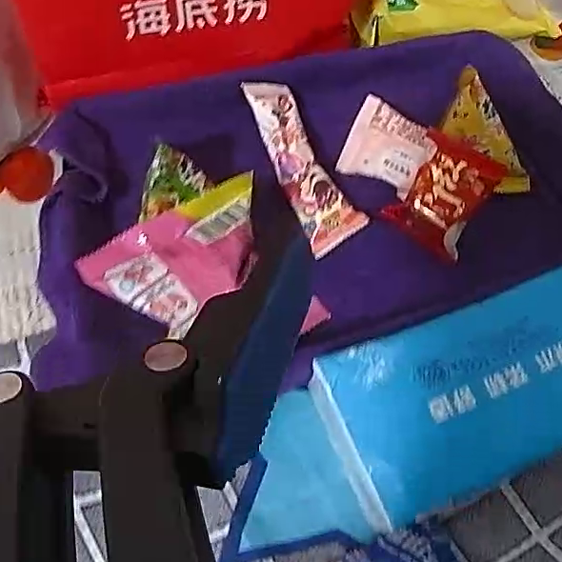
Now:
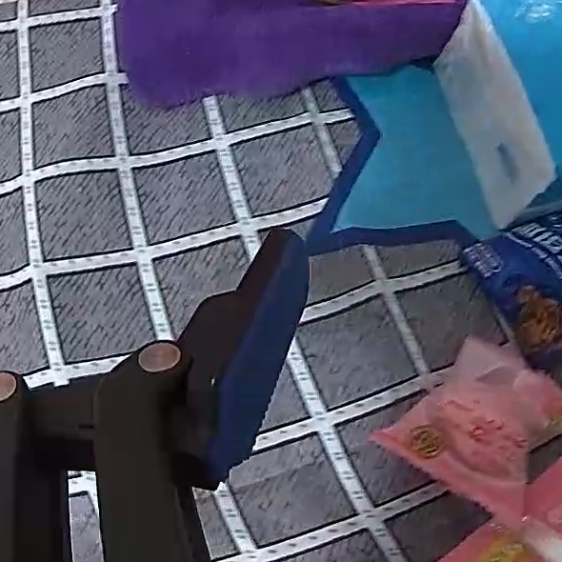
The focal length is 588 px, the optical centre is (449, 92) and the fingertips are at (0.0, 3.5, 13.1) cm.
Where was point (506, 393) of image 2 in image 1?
out of view
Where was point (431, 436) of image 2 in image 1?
out of view
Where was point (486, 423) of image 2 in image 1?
out of view
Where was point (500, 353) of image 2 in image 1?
out of view
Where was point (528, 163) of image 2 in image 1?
[376, 510]
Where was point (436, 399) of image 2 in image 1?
out of view
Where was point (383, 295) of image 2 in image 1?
out of view
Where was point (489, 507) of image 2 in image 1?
out of view
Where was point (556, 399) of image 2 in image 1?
out of view
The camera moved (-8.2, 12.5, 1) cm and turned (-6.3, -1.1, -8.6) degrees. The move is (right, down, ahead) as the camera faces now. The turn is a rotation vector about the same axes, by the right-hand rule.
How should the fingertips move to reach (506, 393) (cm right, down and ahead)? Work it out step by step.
Match in image 1: out of view, so can't triangulate
Estimated depth ≈ 17.7 cm
Right of the camera ≈ 1.9 cm
Down from the camera ≈ 10.1 cm
Offset = (right, down, depth) - fingertips = (1.9, 10.1, 17.7) - (0.0, 3.5, 13.1) = (1.9, 6.6, 4.6) cm
Would closing now pinch that exact spot? no
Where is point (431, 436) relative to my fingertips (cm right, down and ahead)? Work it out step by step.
Match in image 1: out of view, so can't triangulate
Estimated depth ≈ 15.9 cm
Right of the camera ≈ -0.6 cm
Down from the camera ≈ 10.6 cm
Offset = (right, down, depth) - fingertips = (-0.6, 10.6, 15.9) - (0.0, 3.5, 13.1) = (-0.6, 7.1, 2.8) cm
Would closing now pinch that exact spot? no
